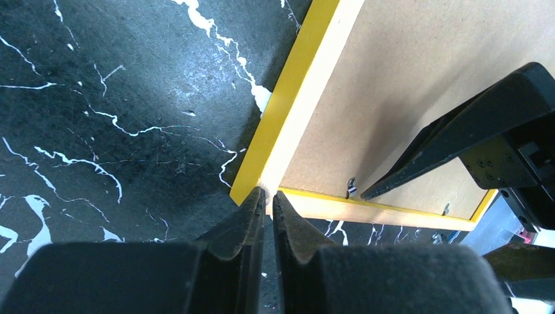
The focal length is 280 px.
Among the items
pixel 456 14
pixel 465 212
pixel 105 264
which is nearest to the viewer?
pixel 105 264

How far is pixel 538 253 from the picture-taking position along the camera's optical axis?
165 mm

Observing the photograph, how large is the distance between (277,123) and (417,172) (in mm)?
97

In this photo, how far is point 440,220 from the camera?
0.330m

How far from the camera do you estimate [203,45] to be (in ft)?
0.404

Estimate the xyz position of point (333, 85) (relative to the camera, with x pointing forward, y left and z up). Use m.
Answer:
(0.163, -0.035, 0.043)

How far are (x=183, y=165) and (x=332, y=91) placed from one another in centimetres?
9.3

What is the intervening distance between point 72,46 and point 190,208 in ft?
0.299

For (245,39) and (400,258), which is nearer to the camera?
(400,258)

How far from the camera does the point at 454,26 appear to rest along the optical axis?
0.203 m

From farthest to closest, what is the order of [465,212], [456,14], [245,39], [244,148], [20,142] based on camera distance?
[465,212] > [456,14] > [244,148] > [245,39] > [20,142]

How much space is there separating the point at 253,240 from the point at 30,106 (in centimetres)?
9.2

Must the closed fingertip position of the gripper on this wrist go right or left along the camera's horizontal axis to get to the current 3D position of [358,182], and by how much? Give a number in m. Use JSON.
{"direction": "right", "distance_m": 0.068}

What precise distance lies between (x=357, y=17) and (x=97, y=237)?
0.570 ft

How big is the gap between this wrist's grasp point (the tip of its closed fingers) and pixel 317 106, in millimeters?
57

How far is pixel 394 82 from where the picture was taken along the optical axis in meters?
0.192

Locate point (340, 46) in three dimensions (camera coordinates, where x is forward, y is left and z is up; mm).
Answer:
(141, -34, 56)

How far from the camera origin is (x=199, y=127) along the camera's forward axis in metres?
0.138

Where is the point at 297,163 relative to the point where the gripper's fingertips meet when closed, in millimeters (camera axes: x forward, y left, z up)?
(22, -18, 15)

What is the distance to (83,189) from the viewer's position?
0.396ft

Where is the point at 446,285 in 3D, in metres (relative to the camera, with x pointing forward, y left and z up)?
(0.031, -0.019, -0.014)

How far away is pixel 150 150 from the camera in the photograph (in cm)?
13.0

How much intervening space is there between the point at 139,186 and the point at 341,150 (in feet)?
0.409

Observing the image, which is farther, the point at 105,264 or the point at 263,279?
the point at 263,279

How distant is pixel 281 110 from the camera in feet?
0.474

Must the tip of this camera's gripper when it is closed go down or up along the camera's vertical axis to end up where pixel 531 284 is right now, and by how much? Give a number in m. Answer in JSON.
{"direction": "down", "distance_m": 0.048}
